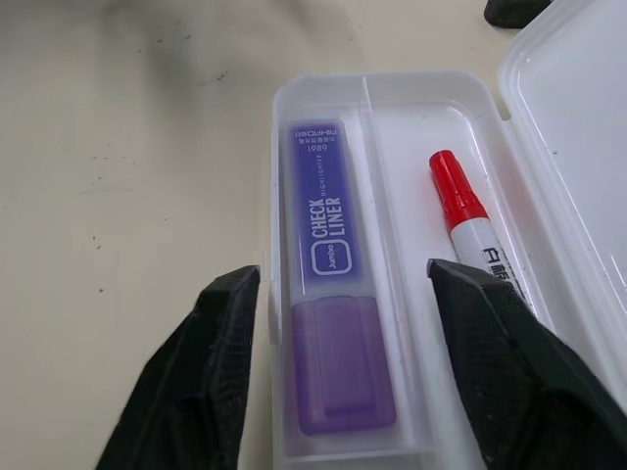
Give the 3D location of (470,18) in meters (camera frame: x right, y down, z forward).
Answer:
(0.087, -0.117, 0.207)

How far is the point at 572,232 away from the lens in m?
0.121

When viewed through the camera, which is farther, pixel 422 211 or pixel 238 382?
pixel 422 211

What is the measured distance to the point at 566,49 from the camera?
136 millimetres

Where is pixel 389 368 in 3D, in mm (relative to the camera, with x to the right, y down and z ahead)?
(24, 40, 115)

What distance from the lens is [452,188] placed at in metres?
0.139

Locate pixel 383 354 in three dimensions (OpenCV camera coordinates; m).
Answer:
(0.021, 0.034, 0.111)

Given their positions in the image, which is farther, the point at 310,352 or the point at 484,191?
the point at 484,191

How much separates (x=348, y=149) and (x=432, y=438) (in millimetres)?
104

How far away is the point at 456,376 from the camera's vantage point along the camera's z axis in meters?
0.088

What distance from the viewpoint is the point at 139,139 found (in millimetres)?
164

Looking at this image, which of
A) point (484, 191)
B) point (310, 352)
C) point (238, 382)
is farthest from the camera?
point (484, 191)

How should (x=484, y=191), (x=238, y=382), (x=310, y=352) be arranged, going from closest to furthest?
(x=238, y=382), (x=310, y=352), (x=484, y=191)

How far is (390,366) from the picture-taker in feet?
0.380

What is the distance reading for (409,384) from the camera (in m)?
0.113

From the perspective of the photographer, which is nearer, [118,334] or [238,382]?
[238,382]

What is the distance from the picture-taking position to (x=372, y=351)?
109 mm

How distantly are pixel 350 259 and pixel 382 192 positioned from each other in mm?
35

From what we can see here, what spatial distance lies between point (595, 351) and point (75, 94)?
223 mm

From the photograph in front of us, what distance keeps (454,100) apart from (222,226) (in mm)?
113

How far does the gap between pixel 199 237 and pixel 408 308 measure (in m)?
0.076

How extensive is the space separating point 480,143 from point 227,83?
0.377 feet

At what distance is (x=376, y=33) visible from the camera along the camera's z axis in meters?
0.200
